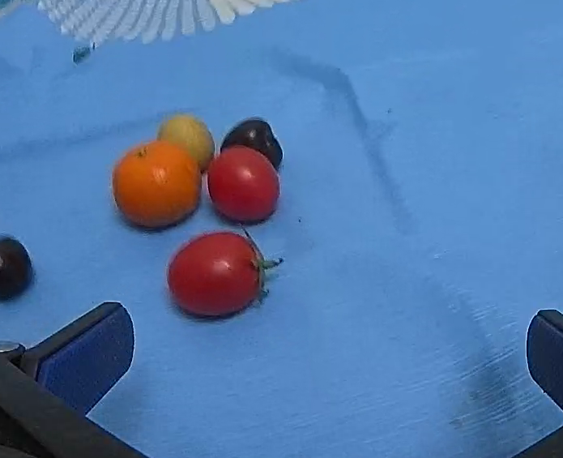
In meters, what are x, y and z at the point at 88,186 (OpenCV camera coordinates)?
(-0.095, -0.020, 0.289)

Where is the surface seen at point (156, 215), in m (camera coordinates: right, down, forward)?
(-0.052, -0.005, 0.250)

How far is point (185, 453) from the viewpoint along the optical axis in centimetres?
17.6

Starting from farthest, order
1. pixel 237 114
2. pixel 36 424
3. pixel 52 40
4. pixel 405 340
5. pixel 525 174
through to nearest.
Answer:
pixel 52 40, pixel 237 114, pixel 525 174, pixel 405 340, pixel 36 424

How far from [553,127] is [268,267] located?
0.484 feet

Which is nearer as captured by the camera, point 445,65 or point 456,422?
point 456,422

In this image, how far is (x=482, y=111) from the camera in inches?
10.81

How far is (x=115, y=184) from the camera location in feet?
0.832

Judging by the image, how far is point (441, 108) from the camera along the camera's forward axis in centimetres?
28.2

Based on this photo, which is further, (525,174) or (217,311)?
(525,174)

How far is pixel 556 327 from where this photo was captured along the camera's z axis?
11.6 centimetres

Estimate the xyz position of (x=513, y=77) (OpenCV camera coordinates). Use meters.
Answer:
(0.119, -0.077, 0.291)

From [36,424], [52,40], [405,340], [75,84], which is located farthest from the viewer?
[52,40]

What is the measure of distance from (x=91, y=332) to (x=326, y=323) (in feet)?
0.340

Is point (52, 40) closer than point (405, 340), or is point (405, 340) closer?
point (405, 340)

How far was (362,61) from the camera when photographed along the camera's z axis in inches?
12.69

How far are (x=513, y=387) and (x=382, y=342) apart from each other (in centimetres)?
4.5

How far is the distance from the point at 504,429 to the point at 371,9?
0.951 feet

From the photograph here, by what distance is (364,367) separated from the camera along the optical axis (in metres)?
0.188

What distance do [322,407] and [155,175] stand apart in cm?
11.9

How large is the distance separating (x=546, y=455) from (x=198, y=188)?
206 mm

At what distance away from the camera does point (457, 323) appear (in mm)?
192

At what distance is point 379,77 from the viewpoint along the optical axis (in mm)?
307
